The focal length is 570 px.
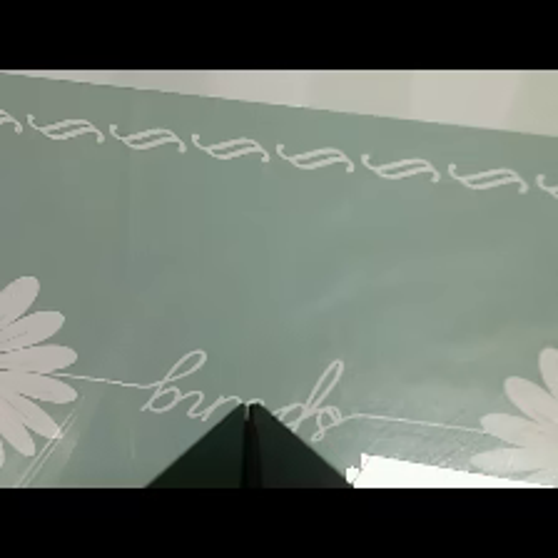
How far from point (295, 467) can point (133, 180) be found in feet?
0.54

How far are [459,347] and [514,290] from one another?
0.04 m

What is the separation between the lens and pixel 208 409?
0.30m

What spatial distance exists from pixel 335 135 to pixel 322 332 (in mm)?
91

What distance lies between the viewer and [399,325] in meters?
0.27

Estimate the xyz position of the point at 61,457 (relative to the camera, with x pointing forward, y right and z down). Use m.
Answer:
(0.315, -0.100, 0.081)

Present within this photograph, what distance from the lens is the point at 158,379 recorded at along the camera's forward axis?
29.3 cm

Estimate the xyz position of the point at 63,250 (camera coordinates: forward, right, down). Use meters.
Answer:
(0.271, -0.085, -0.028)

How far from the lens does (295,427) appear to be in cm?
29.7

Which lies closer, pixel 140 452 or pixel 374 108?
pixel 374 108

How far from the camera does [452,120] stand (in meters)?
0.24

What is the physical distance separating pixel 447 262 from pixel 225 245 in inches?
3.97

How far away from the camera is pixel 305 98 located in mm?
238

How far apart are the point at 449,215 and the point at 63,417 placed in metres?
0.22

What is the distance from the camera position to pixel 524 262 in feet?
0.84

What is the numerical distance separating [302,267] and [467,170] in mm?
81

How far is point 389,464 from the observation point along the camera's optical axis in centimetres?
30.0

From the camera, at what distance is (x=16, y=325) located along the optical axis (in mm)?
287

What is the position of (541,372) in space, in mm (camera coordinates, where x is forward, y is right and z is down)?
(273, 143, 30)
